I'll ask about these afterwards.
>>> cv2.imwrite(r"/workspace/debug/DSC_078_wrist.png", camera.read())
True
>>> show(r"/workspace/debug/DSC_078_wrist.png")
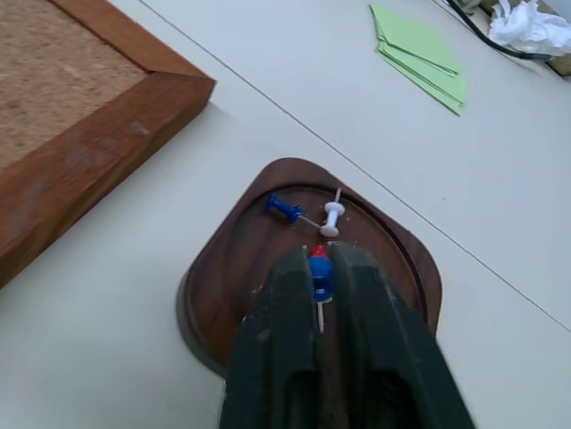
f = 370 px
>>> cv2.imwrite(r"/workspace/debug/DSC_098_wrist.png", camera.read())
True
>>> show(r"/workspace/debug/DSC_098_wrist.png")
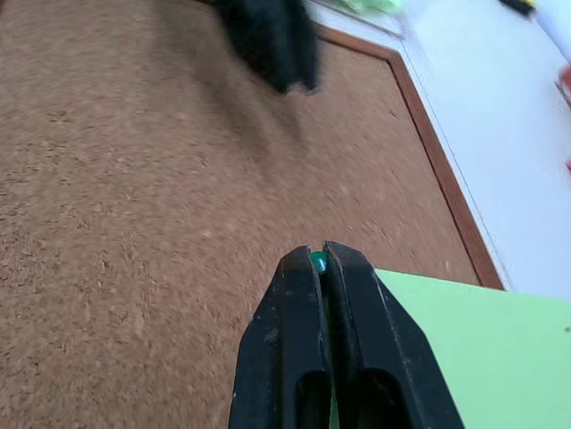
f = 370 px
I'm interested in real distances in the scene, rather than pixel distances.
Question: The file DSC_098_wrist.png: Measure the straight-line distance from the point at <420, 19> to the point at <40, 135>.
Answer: around 41.2 cm

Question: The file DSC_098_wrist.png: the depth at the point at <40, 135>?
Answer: around 15.0 cm

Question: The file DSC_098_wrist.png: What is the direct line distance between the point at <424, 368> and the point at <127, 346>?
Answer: around 10.3 cm

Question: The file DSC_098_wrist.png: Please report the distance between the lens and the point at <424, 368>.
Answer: around 6.0 cm

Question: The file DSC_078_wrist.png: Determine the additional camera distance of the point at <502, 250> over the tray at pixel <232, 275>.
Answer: around 9.7 cm

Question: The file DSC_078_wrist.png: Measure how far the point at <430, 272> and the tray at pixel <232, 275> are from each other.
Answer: around 9.0 cm

